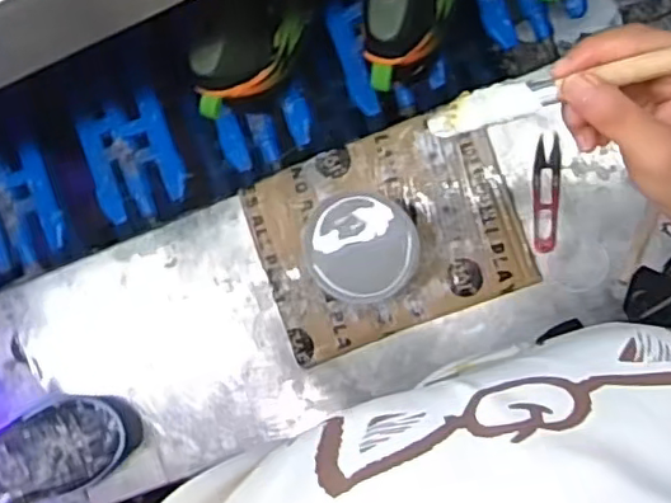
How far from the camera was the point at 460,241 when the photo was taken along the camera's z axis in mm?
674

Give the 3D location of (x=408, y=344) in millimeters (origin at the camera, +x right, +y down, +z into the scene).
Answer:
(67, 86, 692)

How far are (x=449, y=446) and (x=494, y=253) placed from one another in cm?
37.8

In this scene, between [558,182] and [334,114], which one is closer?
[558,182]

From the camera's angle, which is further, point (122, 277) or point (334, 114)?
point (334, 114)

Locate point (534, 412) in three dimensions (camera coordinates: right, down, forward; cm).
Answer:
(8.4, 6.8, 31.8)

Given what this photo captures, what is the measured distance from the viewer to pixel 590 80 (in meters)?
0.340

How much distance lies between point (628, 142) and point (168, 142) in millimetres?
544

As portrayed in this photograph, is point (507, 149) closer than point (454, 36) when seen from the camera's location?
Yes

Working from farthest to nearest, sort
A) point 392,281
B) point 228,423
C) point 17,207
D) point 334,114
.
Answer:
point 334,114, point 17,207, point 228,423, point 392,281

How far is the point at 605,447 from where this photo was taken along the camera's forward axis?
28.6 cm

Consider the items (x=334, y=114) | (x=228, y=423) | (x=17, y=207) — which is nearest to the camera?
(x=228, y=423)

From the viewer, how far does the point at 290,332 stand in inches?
27.75

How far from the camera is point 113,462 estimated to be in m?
0.739

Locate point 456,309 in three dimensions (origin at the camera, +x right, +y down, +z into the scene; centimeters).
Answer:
(11.0, 5.2, 68.1)

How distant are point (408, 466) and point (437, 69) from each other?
1.639 ft

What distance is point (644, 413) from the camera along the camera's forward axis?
30.1 centimetres

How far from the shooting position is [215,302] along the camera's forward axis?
72.7cm

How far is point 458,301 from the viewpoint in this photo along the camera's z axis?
68.0cm

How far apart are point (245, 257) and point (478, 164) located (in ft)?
0.769

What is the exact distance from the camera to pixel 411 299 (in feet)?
2.233

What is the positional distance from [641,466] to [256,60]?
19.99 inches

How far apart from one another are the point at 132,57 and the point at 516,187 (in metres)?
0.406
